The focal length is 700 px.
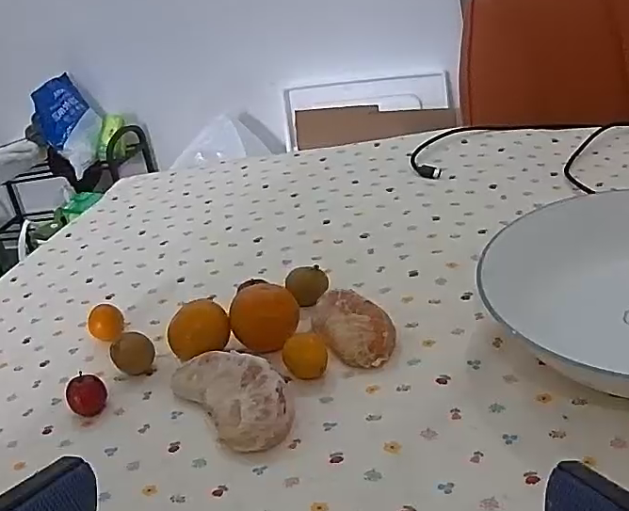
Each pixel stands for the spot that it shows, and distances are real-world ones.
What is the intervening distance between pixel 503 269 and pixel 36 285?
0.39 m

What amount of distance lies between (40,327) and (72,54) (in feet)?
6.05

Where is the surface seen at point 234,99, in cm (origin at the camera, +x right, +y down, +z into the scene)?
(-23.5, -46.4, 204.7)

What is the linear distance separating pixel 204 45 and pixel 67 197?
0.63m

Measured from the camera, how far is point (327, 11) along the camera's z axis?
186.3 centimetres

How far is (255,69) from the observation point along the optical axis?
198.9 cm

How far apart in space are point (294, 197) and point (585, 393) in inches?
14.29

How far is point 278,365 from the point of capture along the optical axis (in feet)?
1.32

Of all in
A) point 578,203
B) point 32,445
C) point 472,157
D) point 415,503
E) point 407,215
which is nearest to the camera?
point 415,503

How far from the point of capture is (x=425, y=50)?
1.85 metres

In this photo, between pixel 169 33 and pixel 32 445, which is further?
pixel 169 33

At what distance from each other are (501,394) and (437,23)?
5.377 feet

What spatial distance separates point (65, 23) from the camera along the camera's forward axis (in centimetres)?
206.1

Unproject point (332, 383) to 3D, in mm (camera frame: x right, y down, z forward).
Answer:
(10, 69, 376)

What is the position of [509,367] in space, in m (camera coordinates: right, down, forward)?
(0.103, 0.058, 0.358)

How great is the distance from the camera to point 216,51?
1.99m

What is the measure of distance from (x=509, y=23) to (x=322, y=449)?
23.58 inches

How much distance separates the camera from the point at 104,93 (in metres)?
2.14

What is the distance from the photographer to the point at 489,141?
67.4cm

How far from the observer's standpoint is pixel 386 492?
0.29 meters

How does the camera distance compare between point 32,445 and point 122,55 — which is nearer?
point 32,445

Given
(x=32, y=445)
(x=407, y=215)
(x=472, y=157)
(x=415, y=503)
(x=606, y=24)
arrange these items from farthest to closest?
(x=606, y=24) > (x=472, y=157) > (x=407, y=215) > (x=32, y=445) > (x=415, y=503)

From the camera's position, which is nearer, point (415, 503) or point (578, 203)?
point (415, 503)
